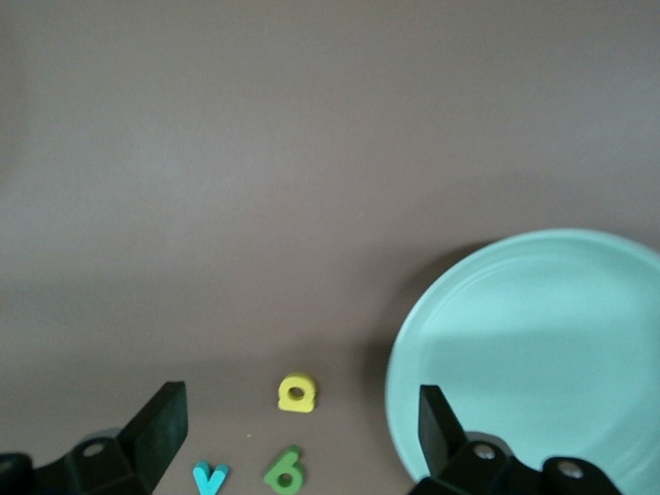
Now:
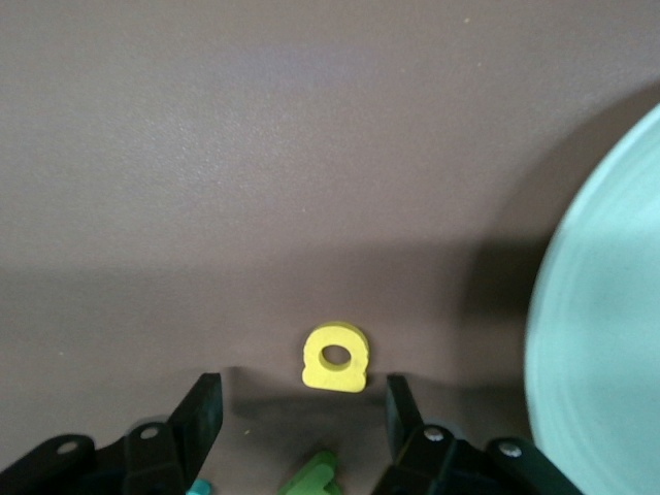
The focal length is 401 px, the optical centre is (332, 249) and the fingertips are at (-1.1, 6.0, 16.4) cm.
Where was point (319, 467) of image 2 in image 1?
[289, 454]
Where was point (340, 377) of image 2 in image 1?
[299, 404]
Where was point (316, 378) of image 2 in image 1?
[285, 405]
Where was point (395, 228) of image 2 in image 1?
[326, 324]
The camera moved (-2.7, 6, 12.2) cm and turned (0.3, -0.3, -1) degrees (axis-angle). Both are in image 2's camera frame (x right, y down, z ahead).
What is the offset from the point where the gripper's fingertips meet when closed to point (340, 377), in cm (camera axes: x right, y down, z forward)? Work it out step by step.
In image 1: (299, 404)
Lens distortion: small
Without the rotation = (299, 404) rotated by (-0.3, 0.3, 1) degrees = (298, 406)
Parallax in x = 298 - 340 = -42 px
Pixels from centre = 298 - 332 = -34 px
Depth = (focal length * move right - pixels from centre * move ahead) / parallax = (401 * (-2.7) - (-34) * 12.2) / (-42) = (-1082.7 - (-414.8)) / (-42) = -667.9 / (-42) = 15.9 cm
Right of the camera = (x - centre x) * depth / focal length = (340 - 332) * 15.9 / 401 = 0.3 cm
Down from the camera = (y - centre y) * depth / focal length = (377 - 249) * 15.9 / 401 = 5.1 cm
From the fingertips = (right, down, depth) - fingertips = (0.3, 5.1, 15.9) - (-1.1, 6.0, 16.4) = (1.4, -0.9, -0.5) cm
Between the fingers? yes
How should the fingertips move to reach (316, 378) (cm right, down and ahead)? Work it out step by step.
In image 1: (285, 405)
Lens distortion: small
Without the rotation = (285, 405) rotated by (-0.3, 0.3, 1) degrees = (284, 406)
Parallax in x = 284 - 316 = -32 px
Pixels from centre = 284 - 332 = -48 px
Depth = (focal length * move right - pixels from centre * move ahead) / parallax = (401 * (-2.7) - (-48) * 12.2) / (-32) = (-1082.7 - (-585.6)) / (-32) = -497.1 / (-32) = 15.5 cm
Right of the camera = (x - centre x) * depth / focal length = (316 - 332) * 15.5 / 401 = -0.6 cm
Down from the camera = (y - centre y) * depth / focal length = (378 - 249) * 15.5 / 401 = 5.0 cm
From the fingertips = (right, down, depth) - fingertips = (-0.6, 5.0, 15.5) - (-1.1, 6.0, 16.4) = (0.5, -1.0, -0.9) cm
Between the fingers? maybe
